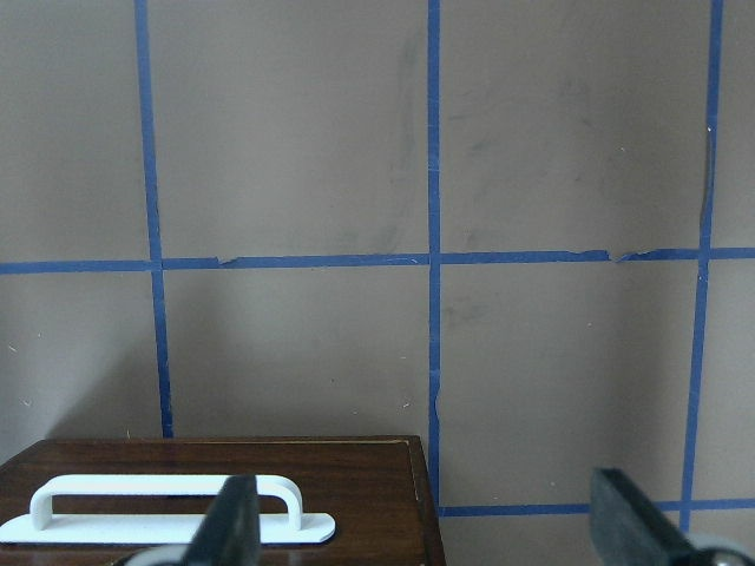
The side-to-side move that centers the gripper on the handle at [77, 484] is 205 mm left.
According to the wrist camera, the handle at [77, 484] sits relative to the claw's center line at 86 mm down.
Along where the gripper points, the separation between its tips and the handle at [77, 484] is 178 mm.
